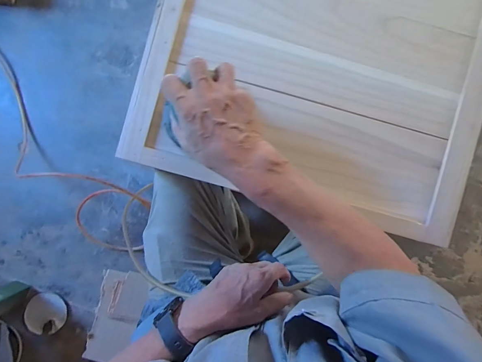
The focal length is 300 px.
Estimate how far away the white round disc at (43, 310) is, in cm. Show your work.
Edges: (23, 314), (68, 314)
Physical size ≈ 13.1 cm
Size in the image = 68 - 23 = 45 px
Distance = focal length * physical size / size in the image = 300 * 13.1 / 45 = 87.3 cm
